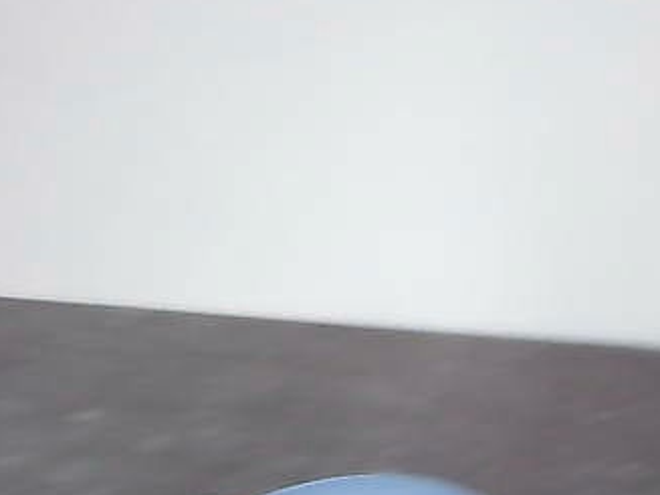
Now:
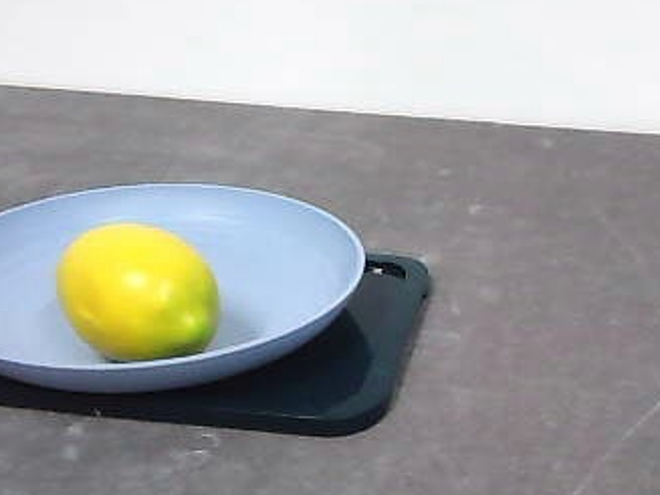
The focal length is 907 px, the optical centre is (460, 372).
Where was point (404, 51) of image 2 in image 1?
[553, 286]
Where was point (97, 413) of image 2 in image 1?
out of view
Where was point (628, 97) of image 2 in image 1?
out of view
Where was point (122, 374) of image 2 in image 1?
out of view
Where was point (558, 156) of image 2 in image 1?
out of view
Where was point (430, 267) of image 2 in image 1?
out of view
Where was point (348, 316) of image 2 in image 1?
out of view
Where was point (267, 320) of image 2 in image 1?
out of view
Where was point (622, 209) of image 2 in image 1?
out of view
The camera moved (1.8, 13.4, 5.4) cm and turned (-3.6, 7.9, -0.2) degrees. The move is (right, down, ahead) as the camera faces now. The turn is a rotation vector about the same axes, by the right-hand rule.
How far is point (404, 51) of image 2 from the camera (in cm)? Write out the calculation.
In image 1: (553, 286)
Lens distortion: small
Corrected for the turn = (553, 286) rotated by (3.6, -7.9, 0.2) degrees = (428, 229)
Shift in y = 229 − 51 = 178 px
Pixels from centre = 229 − 372 = -143 px
Depth = (focal length × move down − pixels from centre × move ahead) ÷ shift = (907 × 13.4 − (-143) × 5.4) ÷ 178 = (12153.8 − (-772.2)) ÷ 178 = 12926 ÷ 178 = 72.6 cm
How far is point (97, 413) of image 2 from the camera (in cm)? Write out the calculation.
In image 1: out of view, so can't triangulate
Depth ≈ 38.1 cm
